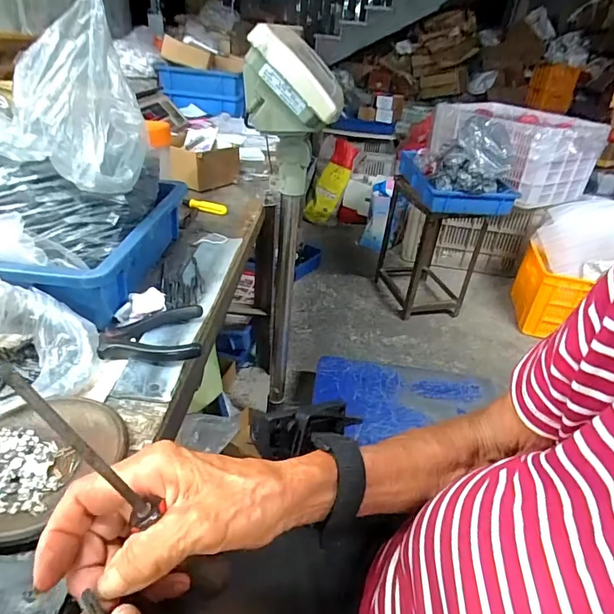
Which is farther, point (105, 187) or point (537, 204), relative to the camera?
point (537, 204)

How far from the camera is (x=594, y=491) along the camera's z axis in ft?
0.66

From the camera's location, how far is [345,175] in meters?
2.35

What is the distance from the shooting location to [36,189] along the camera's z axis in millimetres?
452

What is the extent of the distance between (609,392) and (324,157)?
2.24m

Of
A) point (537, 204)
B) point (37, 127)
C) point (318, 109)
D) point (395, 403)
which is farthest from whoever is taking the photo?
point (537, 204)

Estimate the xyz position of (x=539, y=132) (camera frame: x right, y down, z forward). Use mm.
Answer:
(827, -619, 1559)

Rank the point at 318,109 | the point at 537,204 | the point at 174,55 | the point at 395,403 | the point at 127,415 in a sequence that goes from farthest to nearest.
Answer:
the point at 537,204 → the point at 174,55 → the point at 395,403 → the point at 318,109 → the point at 127,415

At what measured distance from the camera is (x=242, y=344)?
1317mm

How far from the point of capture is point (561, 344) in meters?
0.26

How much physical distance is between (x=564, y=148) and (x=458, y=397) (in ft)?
3.45

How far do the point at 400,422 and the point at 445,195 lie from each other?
0.69 meters

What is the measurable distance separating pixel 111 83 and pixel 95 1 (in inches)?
4.97

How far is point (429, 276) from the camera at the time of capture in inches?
74.41

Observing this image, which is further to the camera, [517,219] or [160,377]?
[517,219]

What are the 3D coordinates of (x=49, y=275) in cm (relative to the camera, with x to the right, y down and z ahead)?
(-23.4, -2.9, 39.7)

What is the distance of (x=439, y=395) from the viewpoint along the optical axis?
1.17m

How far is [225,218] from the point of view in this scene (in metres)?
0.72

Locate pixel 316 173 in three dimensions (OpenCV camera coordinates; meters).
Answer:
(0.049, -0.704, 2.307)

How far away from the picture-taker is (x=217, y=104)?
1420 mm

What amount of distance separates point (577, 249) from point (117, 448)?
5.633ft

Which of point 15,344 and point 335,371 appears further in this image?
point 335,371

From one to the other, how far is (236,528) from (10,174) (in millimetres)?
424
